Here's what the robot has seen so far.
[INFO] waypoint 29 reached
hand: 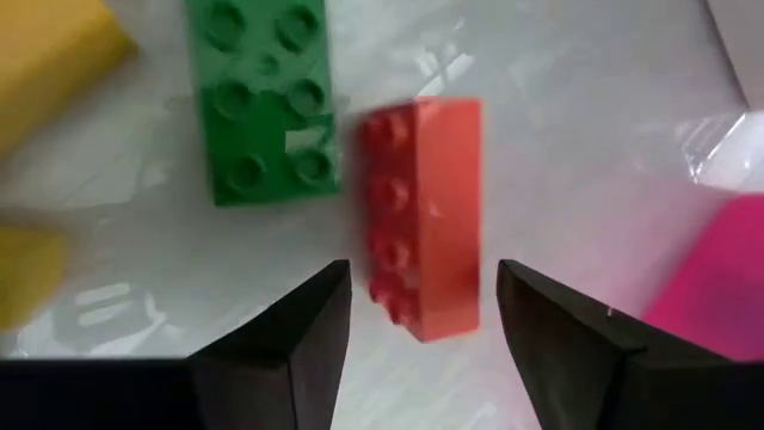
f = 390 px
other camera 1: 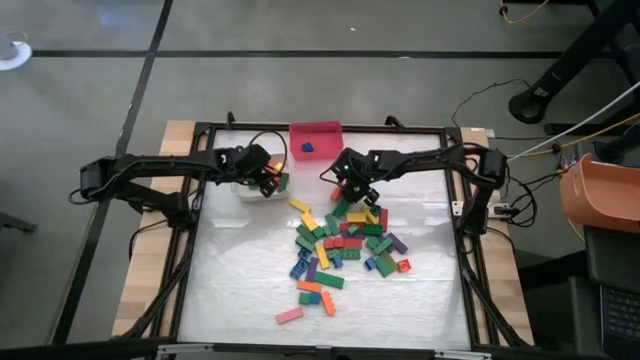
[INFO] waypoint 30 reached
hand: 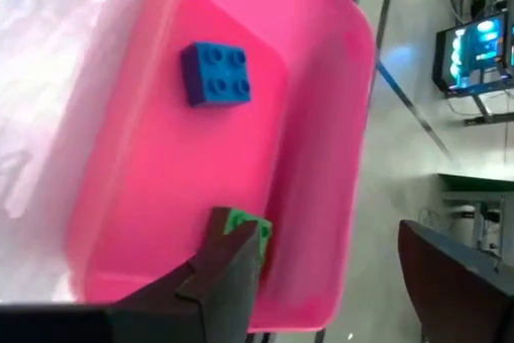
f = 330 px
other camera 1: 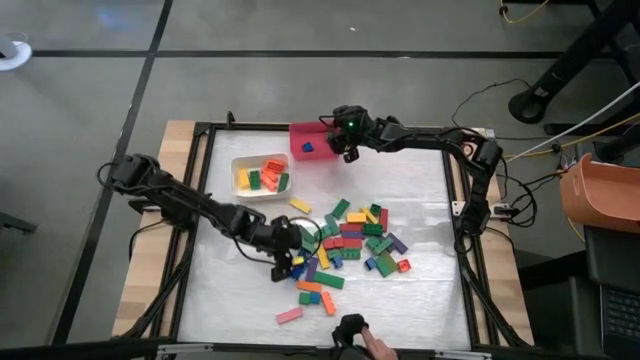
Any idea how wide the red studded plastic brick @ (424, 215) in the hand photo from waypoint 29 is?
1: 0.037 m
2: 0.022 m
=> 1: 0.037 m
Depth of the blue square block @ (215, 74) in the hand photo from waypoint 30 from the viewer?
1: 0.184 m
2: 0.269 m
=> 1: 0.184 m
